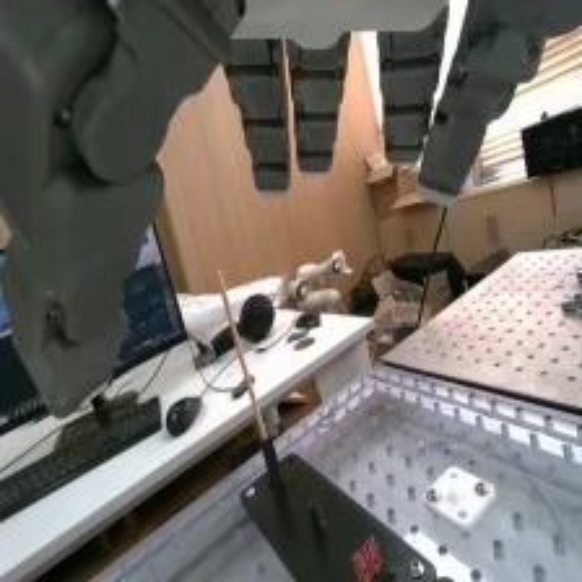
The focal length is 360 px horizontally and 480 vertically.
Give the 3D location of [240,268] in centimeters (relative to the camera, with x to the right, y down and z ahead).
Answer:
(-42.9, -12.6, 281.7)

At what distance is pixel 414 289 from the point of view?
267.3 centimetres

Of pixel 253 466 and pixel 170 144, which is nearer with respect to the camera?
pixel 253 466

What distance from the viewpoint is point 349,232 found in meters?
3.440

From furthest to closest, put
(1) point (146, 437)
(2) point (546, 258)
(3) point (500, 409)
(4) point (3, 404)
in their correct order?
(4) point (3, 404) → (1) point (146, 437) → (2) point (546, 258) → (3) point (500, 409)

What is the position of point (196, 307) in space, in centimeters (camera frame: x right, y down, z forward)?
(-30.0, 4.1, 108.6)

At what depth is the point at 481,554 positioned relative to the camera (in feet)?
0.775

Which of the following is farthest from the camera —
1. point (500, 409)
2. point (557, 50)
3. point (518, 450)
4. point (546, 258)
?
point (557, 50)

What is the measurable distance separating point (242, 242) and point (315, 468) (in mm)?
2543

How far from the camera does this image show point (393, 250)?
3.562 m

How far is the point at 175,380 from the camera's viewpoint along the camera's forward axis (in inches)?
40.83

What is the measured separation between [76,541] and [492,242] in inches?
110.83

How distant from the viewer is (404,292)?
2.792 meters

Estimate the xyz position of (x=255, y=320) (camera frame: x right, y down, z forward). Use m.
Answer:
(-0.117, 0.070, 1.074)

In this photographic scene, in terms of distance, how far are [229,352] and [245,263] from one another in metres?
1.795

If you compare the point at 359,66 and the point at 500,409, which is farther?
the point at 359,66

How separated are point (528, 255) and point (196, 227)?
2.302m

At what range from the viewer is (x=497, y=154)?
8.702 ft

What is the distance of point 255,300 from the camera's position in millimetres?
1098

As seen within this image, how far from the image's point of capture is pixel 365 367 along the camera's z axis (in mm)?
911

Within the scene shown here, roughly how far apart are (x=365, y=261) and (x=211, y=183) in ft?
5.330

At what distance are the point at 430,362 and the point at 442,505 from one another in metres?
0.226

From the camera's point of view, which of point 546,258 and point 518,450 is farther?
point 546,258
